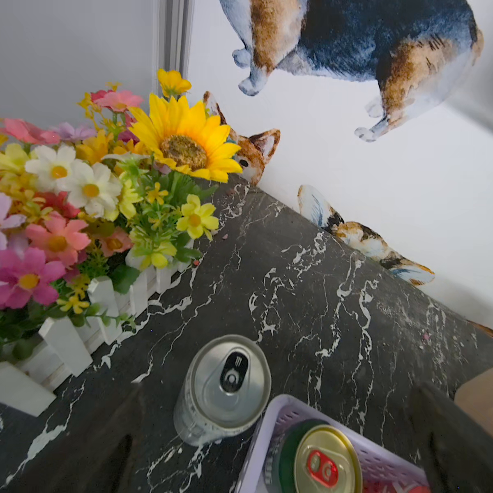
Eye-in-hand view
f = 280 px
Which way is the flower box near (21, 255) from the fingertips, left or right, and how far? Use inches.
Left by 5.3 inches
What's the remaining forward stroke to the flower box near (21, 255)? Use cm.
6.2 centimeters
